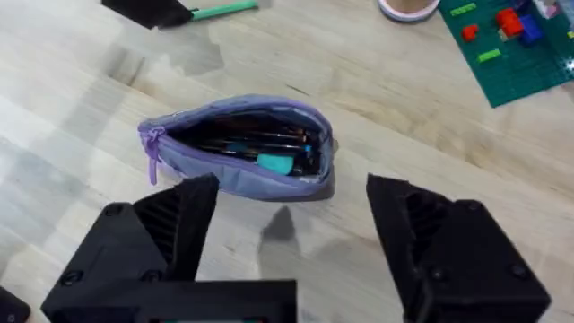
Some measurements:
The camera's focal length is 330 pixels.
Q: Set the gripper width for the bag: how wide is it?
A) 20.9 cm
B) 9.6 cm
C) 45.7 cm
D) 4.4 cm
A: B)
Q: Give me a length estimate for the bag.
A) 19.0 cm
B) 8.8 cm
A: A)
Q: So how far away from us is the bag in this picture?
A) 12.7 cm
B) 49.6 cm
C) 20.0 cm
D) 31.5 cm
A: D)
